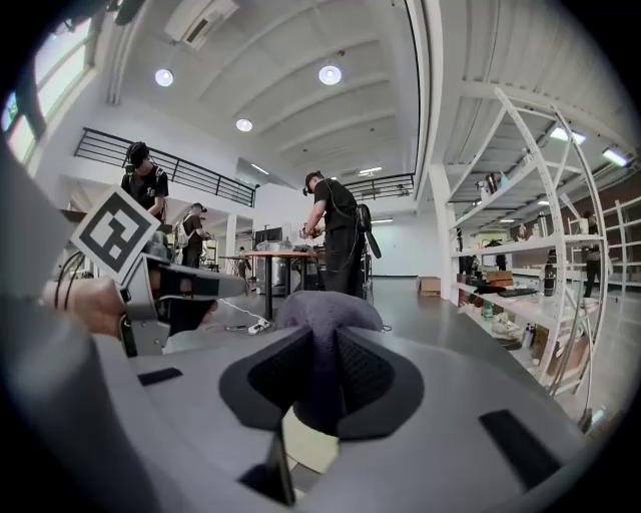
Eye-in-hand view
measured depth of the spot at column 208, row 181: 3.961 metres.
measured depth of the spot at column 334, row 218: 1.354 metres.
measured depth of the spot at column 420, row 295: 2.439 metres.
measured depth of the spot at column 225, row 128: 3.957 metres.
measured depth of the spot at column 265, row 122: 4.342 metres.
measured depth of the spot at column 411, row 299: 2.237 metres.
